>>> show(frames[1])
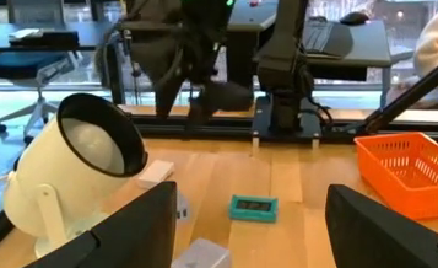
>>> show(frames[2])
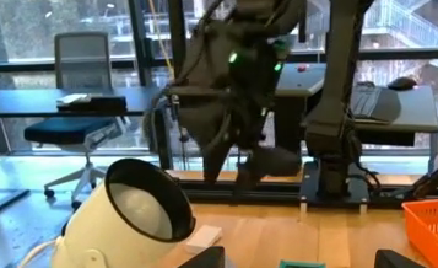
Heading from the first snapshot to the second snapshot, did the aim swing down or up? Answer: up
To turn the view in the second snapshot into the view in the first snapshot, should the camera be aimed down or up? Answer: down
